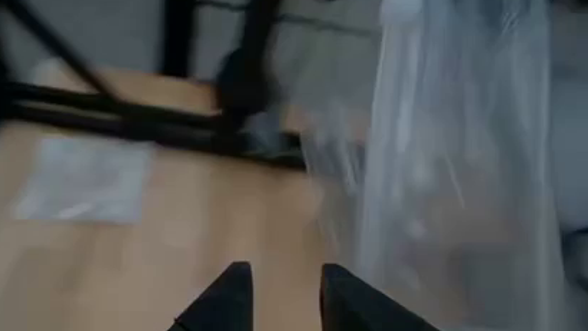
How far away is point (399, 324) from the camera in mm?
74

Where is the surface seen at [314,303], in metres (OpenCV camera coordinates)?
(0.025, 0.177, 0.594)

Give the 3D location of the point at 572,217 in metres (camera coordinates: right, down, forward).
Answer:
(1.107, 0.213, 1.984)

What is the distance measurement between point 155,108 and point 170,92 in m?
0.07

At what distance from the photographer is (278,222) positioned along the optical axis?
0.68 metres

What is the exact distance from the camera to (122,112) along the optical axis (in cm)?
69.0

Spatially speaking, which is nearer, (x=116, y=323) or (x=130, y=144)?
(x=116, y=323)

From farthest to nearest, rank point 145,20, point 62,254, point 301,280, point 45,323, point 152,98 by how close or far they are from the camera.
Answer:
1. point 145,20
2. point 152,98
3. point 301,280
4. point 62,254
5. point 45,323

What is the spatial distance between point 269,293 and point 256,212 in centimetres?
13.3

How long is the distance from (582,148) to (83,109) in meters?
2.37

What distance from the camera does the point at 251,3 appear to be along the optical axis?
1.838 ft

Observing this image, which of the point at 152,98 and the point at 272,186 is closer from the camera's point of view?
the point at 272,186

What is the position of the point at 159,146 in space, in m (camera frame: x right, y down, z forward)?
(-0.215, -0.029, 0.725)

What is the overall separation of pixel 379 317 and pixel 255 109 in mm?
619

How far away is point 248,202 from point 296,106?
0.25 metres

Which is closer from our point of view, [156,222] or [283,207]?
[156,222]

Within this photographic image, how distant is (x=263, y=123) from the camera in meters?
0.79

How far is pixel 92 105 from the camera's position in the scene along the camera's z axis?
2.388 ft

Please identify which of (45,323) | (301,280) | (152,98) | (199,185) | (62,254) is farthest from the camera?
(152,98)

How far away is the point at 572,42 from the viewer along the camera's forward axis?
3.24 meters

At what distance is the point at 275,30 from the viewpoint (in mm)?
587

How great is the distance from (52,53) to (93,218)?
0.23 m

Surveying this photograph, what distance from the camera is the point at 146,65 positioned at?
6.694 feet
